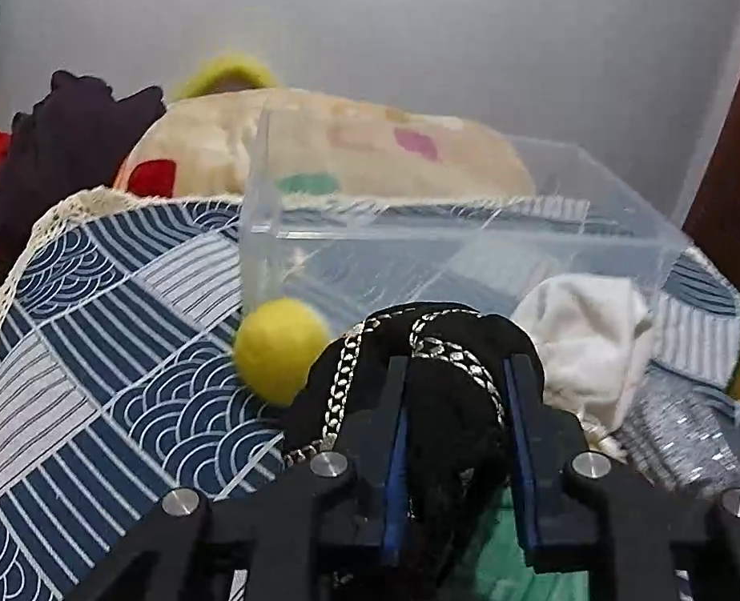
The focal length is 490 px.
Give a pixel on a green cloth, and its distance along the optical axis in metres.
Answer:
(519, 579), 0.126 metres

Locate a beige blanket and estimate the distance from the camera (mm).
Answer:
(335, 147), 349 mm

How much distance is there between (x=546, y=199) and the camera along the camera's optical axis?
1.332 ft

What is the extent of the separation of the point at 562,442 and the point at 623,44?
2.07m

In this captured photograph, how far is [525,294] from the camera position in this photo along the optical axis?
256 millimetres

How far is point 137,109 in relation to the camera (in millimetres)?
722

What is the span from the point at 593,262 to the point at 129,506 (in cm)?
25.8

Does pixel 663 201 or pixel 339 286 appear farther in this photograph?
pixel 663 201

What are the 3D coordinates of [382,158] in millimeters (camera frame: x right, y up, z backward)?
(8, 106, -361)

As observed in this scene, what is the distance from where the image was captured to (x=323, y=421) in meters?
0.12

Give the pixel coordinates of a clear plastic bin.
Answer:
[463, 243]

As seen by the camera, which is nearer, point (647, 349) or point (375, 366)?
point (375, 366)

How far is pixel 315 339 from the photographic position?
0.679ft

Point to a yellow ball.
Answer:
[283,347]

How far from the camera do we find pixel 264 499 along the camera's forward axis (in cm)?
7.4

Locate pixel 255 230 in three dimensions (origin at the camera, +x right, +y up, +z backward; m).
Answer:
(-0.049, 0.028, -0.203)

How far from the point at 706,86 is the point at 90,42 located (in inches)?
101.20

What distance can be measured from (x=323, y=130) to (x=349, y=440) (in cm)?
28.9

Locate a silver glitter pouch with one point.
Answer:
(687, 435)

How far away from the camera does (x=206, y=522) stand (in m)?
0.07

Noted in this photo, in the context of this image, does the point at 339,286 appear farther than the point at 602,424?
Yes

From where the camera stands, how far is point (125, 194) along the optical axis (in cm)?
36.1
